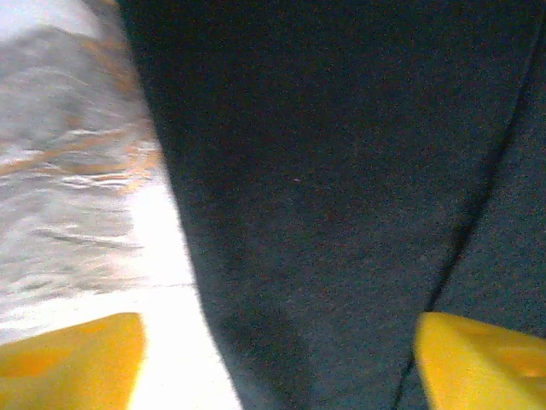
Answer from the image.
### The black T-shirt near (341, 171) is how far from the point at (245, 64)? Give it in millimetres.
39 mm.

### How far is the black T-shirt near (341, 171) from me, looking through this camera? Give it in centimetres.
9.6 cm.

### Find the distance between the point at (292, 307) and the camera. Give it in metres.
0.121 m.

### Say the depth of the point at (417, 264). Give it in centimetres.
12.6 cm.

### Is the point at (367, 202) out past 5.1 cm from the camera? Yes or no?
Yes.

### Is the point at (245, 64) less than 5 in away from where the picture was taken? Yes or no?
Yes.

